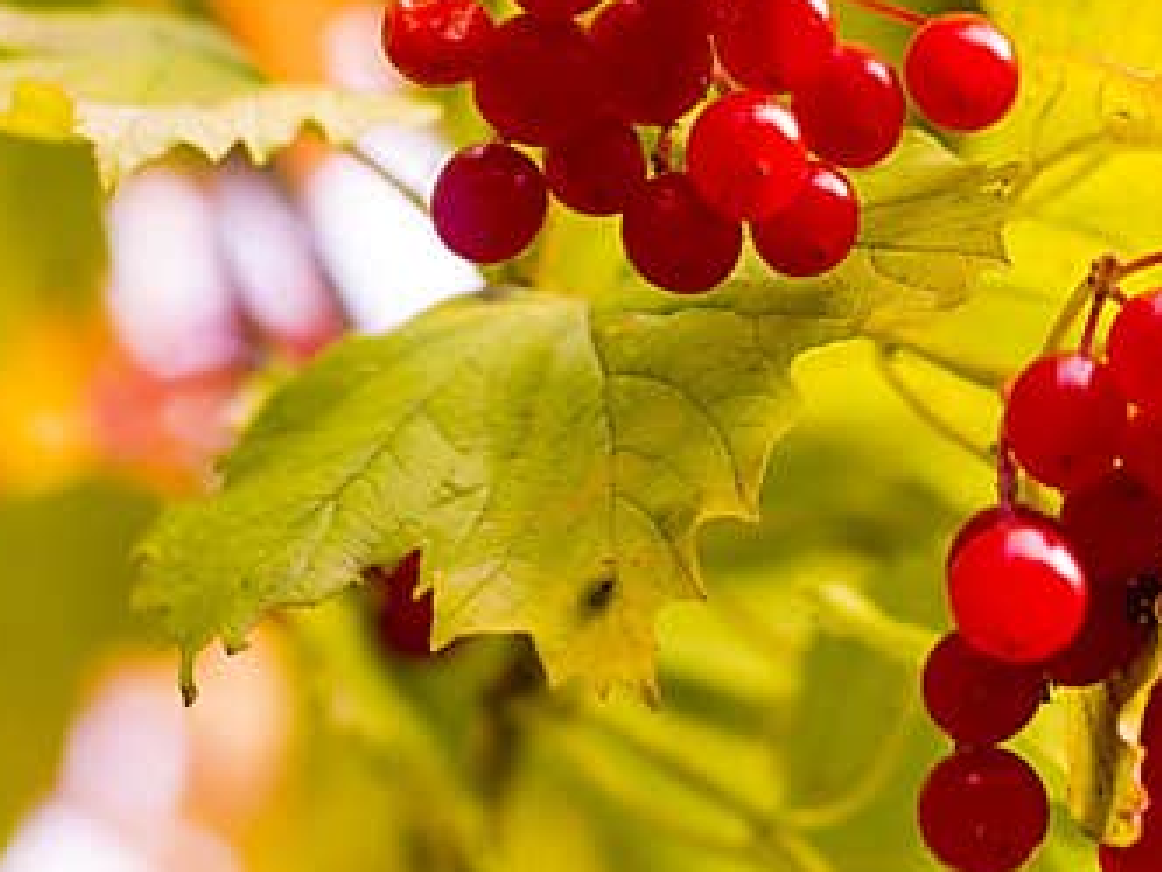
pixel (1104, 513) depth from viewpoint (cm) ... 32
the green leaf seen at (547, 446) depth from viewpoint (cm) ... 33
pixel (1097, 397) depth from viewpoint (cm) ... 31
pixel (411, 478) depth from viewpoint (cm) ... 33
pixel (617, 358) depth from viewpoint (cm) ... 33
est. distance the green leaf seen at (547, 446) to pixel (1097, 397) (cm) ... 4
pixel (1104, 513) to pixel (617, 358) dist (cm) ... 4
